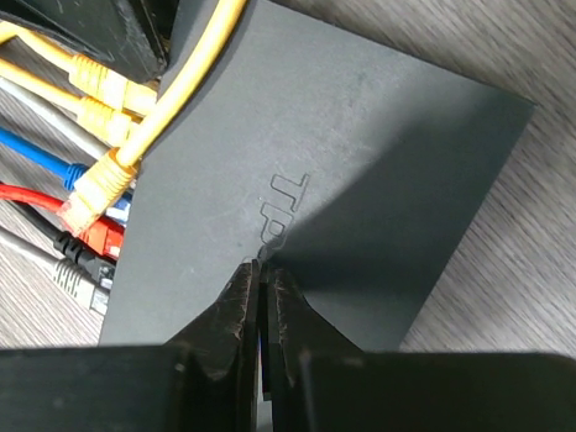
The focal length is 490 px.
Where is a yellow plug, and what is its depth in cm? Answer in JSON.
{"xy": [100, 188], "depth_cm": 16.3}
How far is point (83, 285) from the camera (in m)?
0.194
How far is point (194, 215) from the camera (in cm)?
15.8
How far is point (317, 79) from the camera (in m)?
0.132
